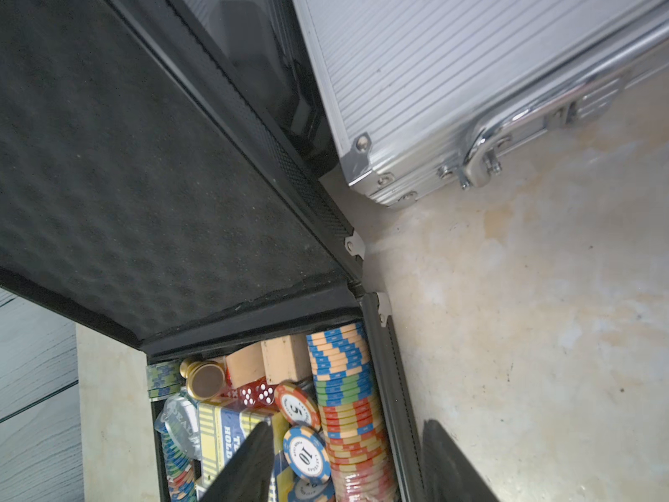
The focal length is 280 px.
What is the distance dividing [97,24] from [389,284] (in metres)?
0.171

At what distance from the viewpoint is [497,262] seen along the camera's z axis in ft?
0.501

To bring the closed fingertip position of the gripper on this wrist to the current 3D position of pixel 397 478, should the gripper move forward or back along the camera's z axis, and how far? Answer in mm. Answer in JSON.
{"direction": "forward", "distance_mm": 57}

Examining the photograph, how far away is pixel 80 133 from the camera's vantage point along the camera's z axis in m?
0.127

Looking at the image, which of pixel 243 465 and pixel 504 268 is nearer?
pixel 243 465

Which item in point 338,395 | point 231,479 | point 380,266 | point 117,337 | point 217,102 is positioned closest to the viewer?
point 231,479

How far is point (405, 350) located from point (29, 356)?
0.725 metres

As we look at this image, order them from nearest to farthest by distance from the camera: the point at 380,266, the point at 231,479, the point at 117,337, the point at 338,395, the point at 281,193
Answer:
the point at 231,479, the point at 281,193, the point at 338,395, the point at 380,266, the point at 117,337

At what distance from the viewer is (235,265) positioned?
0.621 ft

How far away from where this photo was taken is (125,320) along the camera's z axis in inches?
11.05

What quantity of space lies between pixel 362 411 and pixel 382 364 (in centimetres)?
2.9

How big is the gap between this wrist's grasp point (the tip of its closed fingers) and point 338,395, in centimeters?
7.2

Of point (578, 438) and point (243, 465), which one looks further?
point (578, 438)

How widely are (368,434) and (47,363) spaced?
0.700 metres

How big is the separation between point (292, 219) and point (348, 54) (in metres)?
0.080

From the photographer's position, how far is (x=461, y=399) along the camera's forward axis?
161mm

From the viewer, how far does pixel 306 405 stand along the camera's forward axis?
0.180 metres

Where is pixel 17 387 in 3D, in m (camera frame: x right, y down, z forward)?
(-0.571, 0.230, 0.534)

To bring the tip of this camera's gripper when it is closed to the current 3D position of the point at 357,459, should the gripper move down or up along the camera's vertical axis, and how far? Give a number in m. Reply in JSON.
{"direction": "down", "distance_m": 0.056}

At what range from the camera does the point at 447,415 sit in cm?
16.6

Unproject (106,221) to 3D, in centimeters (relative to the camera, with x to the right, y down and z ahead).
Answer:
(-13.1, -1.6, 17.1)

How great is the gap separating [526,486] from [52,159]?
281 mm

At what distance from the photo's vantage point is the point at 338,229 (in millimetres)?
160

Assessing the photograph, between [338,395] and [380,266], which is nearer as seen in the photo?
[338,395]

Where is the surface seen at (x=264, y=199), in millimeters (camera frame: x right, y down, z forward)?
(-33, -23, 139)

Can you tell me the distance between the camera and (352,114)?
13.9cm

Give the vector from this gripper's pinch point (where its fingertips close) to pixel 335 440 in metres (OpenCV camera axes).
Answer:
(-0.005, 0.049, 0.067)
